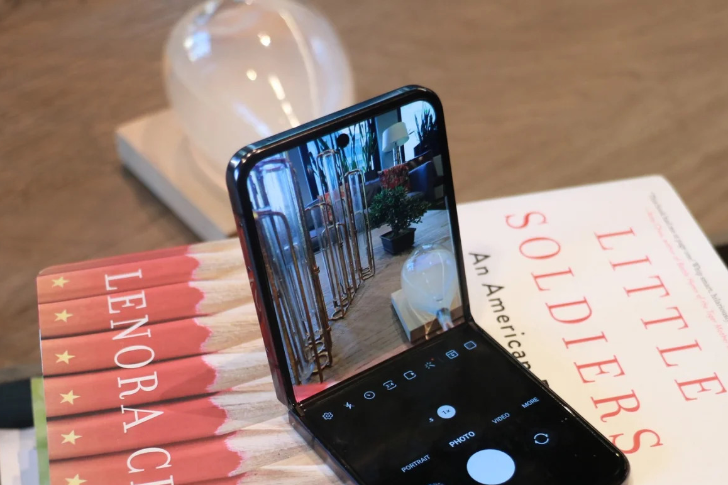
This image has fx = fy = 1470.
The picture puts the white square stand at (175, 174) at a depth of sixty-nine centimetres.
The camera sees the point at (376, 32) at a depth of eighty-two centimetres.
The range from the camera to the point at (94, 467) is forty-seven centimetres.
Relative to the camera, the point at (11, 198) sits at a depth of seventy centimetres.
The point at (149, 58) is at a depth of seventy-nine centimetres.
